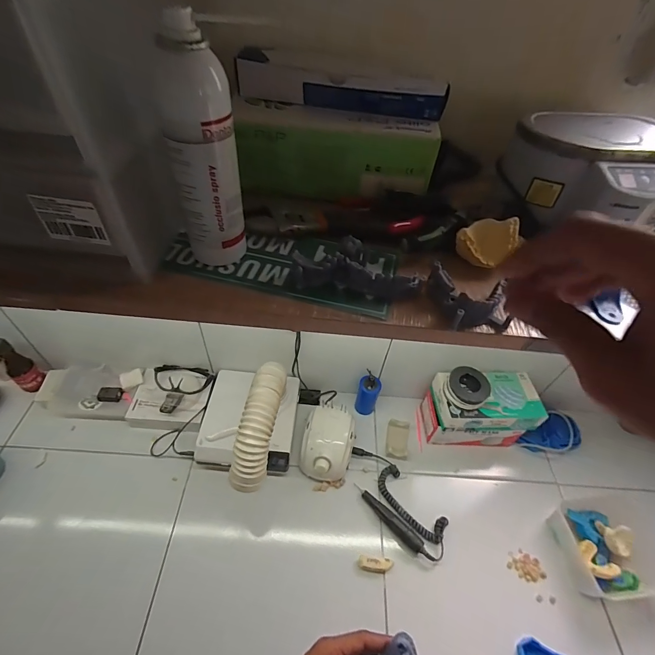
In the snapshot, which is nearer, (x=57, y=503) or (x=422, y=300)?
(x=422, y=300)

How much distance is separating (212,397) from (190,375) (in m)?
0.073

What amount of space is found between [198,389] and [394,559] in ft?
1.754

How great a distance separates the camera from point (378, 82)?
0.344 metres

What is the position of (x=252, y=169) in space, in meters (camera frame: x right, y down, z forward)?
(-0.077, -0.162, 0.364)

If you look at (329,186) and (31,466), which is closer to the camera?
(329,186)

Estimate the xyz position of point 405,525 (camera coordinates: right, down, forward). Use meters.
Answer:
(0.152, 0.385, 0.689)

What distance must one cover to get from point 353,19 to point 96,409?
824mm

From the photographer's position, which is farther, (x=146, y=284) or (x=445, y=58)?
(x=445, y=58)

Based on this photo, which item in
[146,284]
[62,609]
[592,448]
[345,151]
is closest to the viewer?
[146,284]

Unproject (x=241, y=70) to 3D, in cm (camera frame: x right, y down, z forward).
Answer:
(-8.8, -26.2, 36.0)

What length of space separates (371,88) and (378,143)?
0.050 metres

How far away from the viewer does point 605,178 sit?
32.4cm

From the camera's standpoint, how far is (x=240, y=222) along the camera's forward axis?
30.5cm

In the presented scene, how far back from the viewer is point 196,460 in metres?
0.713

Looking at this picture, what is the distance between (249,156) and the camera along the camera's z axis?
1.179ft

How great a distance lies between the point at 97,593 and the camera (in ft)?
2.374

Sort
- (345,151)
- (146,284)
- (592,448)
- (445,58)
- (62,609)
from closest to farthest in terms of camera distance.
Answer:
(146,284) → (345,151) → (445,58) → (62,609) → (592,448)

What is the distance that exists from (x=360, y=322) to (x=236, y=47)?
0.313m

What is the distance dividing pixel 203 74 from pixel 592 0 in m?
0.420

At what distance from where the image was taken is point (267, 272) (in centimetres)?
31.9

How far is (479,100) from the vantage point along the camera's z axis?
43.6cm

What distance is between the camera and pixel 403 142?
35.6cm
